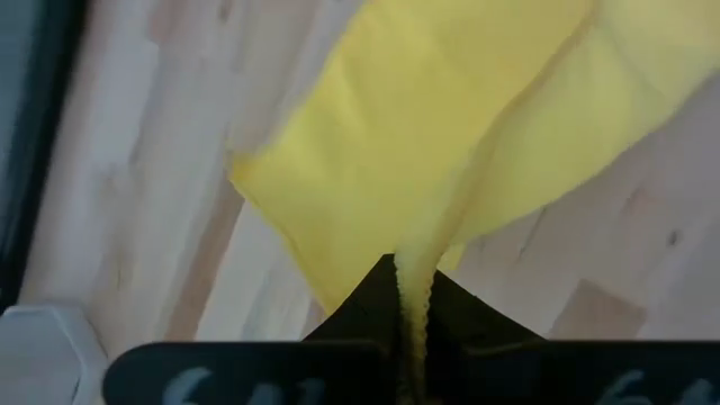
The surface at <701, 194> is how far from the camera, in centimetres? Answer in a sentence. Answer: In camera coordinates, the surface at <701, 194> has a depth of 21.9 centimetres.
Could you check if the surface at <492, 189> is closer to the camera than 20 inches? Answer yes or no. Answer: Yes
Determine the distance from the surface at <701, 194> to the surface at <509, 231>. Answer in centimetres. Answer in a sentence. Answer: Between the surface at <701, 194> and the surface at <509, 231>, the distance is 11.2 centimetres.
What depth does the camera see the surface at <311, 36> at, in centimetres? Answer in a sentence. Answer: Seen from the camera, the surface at <311, 36> lies at a depth of 28.0 centimetres.
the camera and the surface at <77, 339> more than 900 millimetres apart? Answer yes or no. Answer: No
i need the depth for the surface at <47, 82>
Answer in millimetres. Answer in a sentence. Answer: The surface at <47, 82> is at a depth of 348 millimetres.
